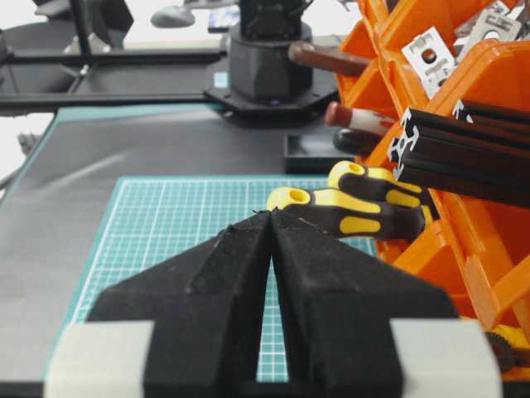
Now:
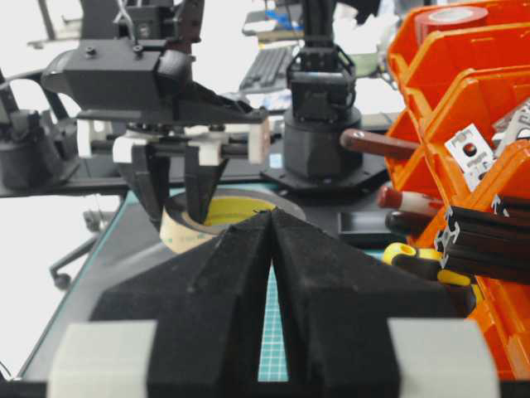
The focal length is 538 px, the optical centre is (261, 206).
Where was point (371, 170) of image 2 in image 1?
[320, 92]
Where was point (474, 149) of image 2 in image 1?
[433, 56]
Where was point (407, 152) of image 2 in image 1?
[359, 67]
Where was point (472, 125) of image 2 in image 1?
[433, 29]
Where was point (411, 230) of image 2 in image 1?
[360, 151]
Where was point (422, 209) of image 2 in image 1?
[373, 127]
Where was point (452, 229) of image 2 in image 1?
[410, 134]
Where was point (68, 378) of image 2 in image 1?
on the gripper
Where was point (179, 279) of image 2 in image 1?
on the gripper
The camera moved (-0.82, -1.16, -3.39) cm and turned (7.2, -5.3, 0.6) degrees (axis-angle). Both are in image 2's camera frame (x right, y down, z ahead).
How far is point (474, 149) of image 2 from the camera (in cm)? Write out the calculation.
Same point in image 1: (433, 56)
Lens distortion: small
Corrected for the turn = (433, 56) rotated by (-7.2, 5.3, -0.6) degrees = (483, 121)
Disparity in y = 121 - 149 = -28 px
Pixels from centre = 121 - 206 = -85 px
Depth = (focal length * move down - pixels from centre * move ahead) / disparity = (538 * (-1.16) - (-85) * (-3.39)) / (-28) = (-624.08 - 288.15) / (-28) = -912.23 / (-28) = 32.6 cm
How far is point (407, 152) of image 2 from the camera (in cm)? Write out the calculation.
Same point in image 1: (359, 67)
Lens distortion: small
Corrected for the turn = (359, 67) rotated by (-7.2, 5.3, -0.6) degrees = (407, 134)
Disparity in y = 134 - 152 = -18 px
Pixels from centre = 134 - 206 = -72 px
Depth = (focal length * move down - pixels from centre * move ahead) / disparity = (538 * (-1.16) - (-72) * (-3.39)) / (-18) = (-624.08 - 244.08) / (-18) = -868.16 / (-18) = 48.2 cm
